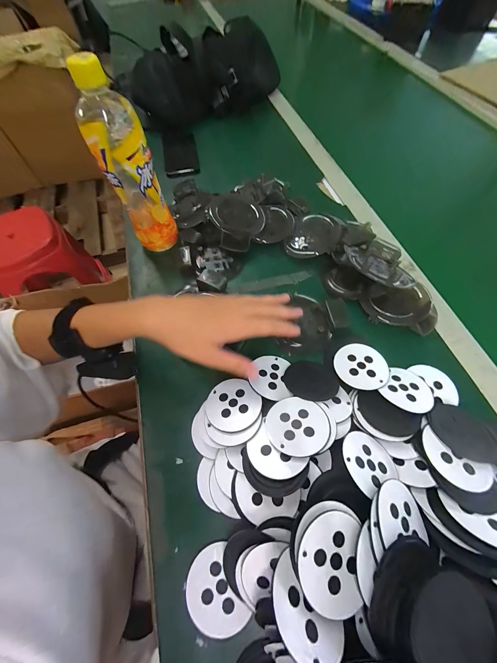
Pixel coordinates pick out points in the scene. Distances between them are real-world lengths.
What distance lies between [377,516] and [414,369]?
0.18m

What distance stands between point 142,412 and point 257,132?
850 millimetres

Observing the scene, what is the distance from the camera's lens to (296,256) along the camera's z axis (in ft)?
1.29

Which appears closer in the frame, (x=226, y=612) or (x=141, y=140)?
(x=226, y=612)

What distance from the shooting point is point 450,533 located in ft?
0.69

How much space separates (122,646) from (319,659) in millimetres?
254

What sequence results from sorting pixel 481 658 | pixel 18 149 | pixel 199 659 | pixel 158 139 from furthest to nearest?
pixel 18 149, pixel 158 139, pixel 199 659, pixel 481 658

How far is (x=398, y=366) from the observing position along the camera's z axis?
12.35 inches

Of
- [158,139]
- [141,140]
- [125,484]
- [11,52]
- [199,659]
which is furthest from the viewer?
[11,52]

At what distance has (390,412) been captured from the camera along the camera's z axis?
0.884ft

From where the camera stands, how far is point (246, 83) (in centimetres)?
61.0

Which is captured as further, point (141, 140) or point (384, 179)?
point (384, 179)

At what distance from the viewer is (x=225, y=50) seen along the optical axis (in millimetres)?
564

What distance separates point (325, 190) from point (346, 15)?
1362mm

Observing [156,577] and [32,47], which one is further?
[32,47]

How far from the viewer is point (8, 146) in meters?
1.18

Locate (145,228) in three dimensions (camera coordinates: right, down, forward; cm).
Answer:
(-15.6, -15.7, 38.1)

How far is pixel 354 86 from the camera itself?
1036 millimetres

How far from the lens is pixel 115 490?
0.34 metres

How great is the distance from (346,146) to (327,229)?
1381 millimetres

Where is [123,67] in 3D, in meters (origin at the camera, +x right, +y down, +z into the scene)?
(-0.381, -0.806, 0.765)

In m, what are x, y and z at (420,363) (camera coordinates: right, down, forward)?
(0.217, 0.040, 0.315)

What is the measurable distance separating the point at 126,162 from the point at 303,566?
1.396 ft
